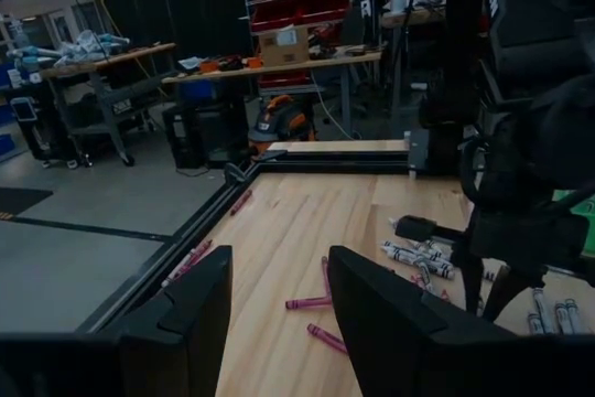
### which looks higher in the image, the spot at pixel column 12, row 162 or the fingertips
The spot at pixel column 12, row 162

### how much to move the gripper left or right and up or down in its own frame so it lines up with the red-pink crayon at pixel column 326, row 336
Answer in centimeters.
Right 6.5 centimeters; down 20.5 centimeters

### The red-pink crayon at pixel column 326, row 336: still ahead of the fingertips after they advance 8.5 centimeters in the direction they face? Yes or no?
Yes

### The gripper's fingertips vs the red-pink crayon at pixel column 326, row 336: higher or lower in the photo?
Higher

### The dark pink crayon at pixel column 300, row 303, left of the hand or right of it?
Right

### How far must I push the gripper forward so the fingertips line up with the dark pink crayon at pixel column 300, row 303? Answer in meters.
Approx. 0.257 meters

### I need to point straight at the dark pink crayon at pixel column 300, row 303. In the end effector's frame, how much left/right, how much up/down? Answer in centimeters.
Right 4.3 centimeters; down 20.1 centimeters

